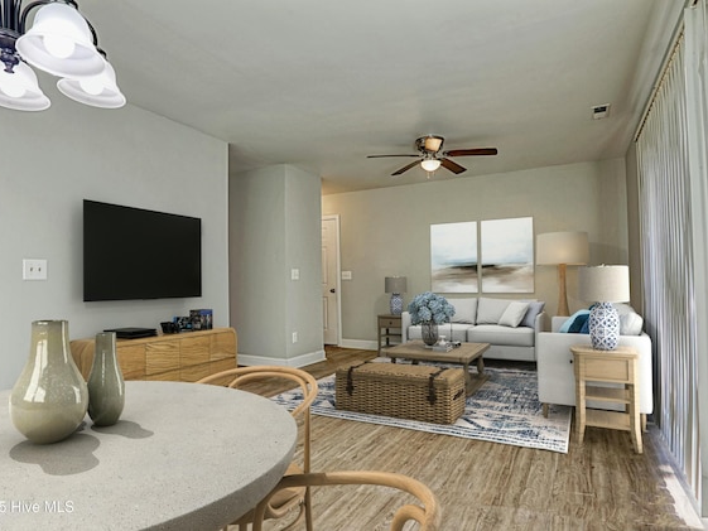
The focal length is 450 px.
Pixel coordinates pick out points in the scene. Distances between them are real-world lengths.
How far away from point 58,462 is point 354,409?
3.00 meters

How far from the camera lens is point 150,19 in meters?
2.55

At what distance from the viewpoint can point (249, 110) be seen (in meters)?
3.91

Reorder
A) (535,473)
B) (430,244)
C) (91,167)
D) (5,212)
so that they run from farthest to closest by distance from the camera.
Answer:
(430,244), (91,167), (5,212), (535,473)

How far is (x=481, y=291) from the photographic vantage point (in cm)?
636

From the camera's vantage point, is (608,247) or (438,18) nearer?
(438,18)

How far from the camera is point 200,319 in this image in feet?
13.3

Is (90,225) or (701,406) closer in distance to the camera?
(701,406)

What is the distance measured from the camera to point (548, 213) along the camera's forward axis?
5.97 meters

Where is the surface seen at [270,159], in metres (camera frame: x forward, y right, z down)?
(5.47, -1.00, -1.27)

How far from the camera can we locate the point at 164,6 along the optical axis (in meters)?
2.43

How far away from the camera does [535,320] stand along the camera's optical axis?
533 centimetres

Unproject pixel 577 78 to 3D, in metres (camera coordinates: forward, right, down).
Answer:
(3.29, 1.64, -1.37)

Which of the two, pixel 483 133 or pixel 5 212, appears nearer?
pixel 5 212

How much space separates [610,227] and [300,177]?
13.1ft

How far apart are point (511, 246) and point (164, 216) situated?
14.4 ft

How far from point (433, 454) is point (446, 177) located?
4.45m

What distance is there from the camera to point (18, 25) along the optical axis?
1.54m

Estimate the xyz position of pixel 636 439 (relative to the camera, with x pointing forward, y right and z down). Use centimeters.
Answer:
(274, 174, 107)

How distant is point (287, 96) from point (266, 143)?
4.13 ft

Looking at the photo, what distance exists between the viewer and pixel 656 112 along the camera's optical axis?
3.03 meters

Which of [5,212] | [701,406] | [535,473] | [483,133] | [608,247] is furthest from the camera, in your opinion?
[608,247]

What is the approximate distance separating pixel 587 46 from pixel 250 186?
4236 mm
